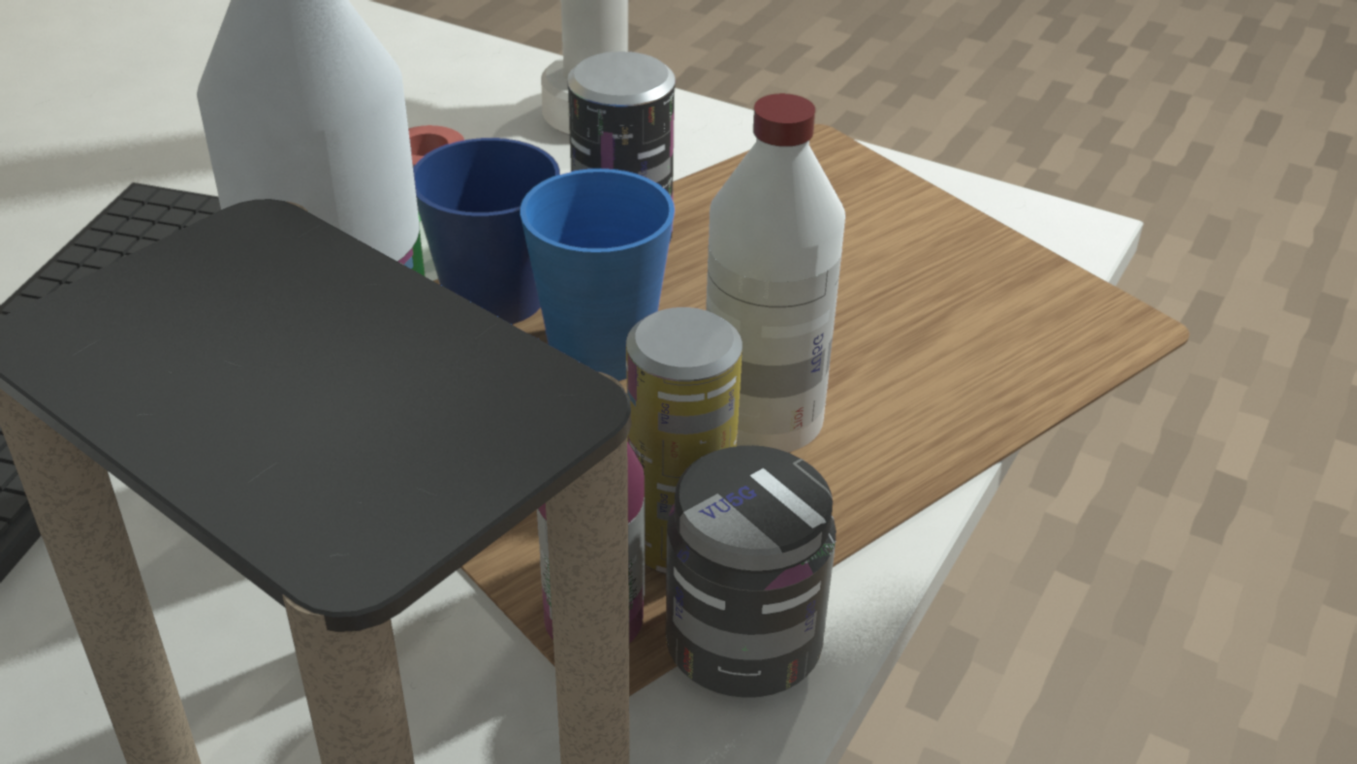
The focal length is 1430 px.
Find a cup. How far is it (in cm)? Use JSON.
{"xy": [482, 240], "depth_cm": 82.5}
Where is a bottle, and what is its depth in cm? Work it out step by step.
Position in the image: (778, 274)
Opposite edges: (708, 264), (838, 277)
Apparent size = √((838 − 708)² + (277 − 264)²) = 131 px
Physical size ≈ 6.7 cm
Distance from the camera = focal length × physical size / apparent size = 1430 × 6.7 / 131 = 73.1 cm
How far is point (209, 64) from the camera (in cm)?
60.7
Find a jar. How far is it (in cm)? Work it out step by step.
Position in the image: (748, 570)
Opposite edges: (748, 697), (753, 445)
Apparent size = √((753 − 748)² + (697 − 445)²) = 252 px
Physical size ≈ 11.5 cm
Distance from the camera = focal length × physical size / apparent size = 1430 × 11.5 / 252 = 65.3 cm
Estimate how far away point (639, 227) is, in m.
0.84
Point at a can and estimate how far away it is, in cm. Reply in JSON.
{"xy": [678, 405], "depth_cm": 64.4}
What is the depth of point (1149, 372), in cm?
204.0
